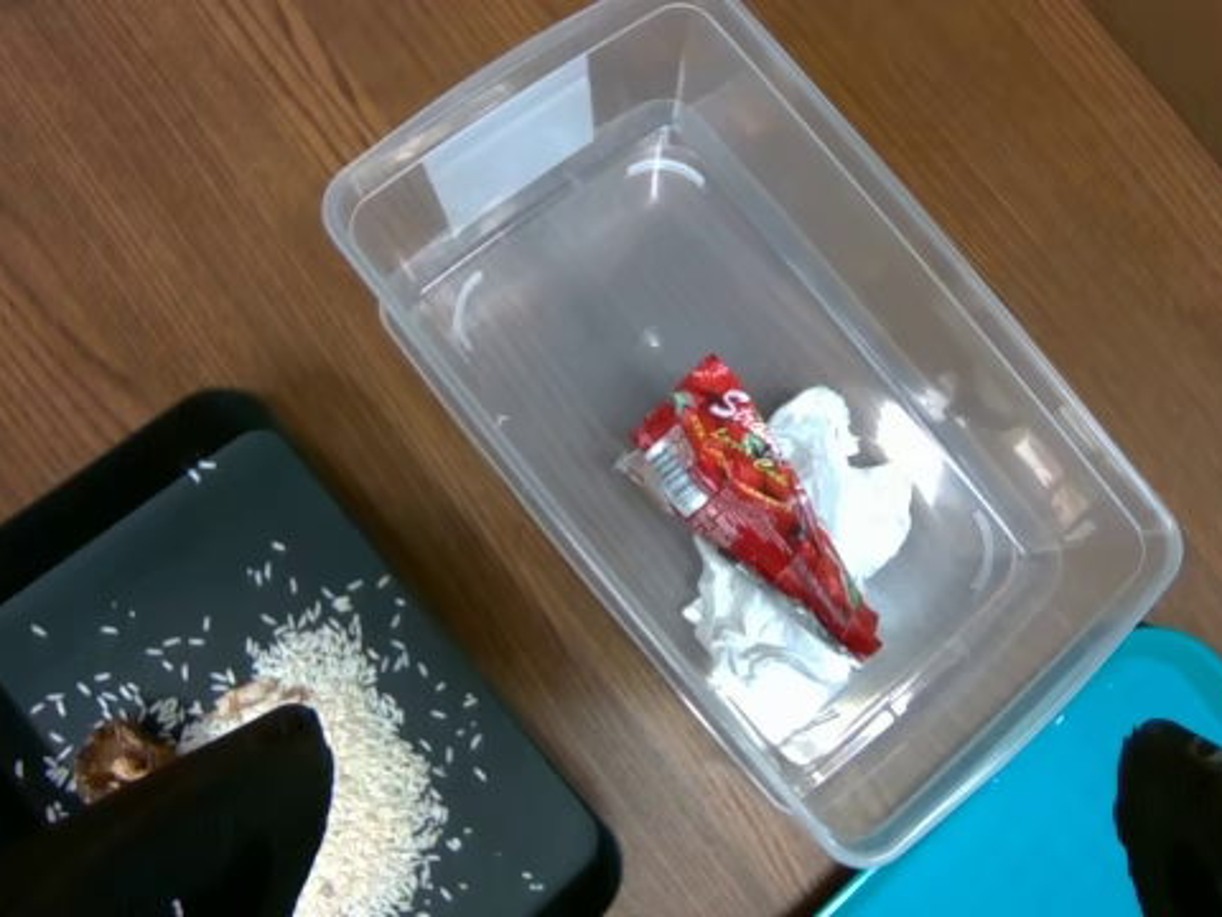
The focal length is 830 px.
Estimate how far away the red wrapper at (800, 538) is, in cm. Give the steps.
Actual size ≈ 12.2 cm
Edges: (664, 402), (875, 613)
Size in pixels = √((875 − 664)² + (613 − 402)²) = 298 px
Distance = focal length × actual size ÷ size in pixels = 830 × 12.2 ÷ 298 = 34.0 cm
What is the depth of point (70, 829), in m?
0.06
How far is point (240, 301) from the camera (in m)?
0.39
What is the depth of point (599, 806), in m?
0.37
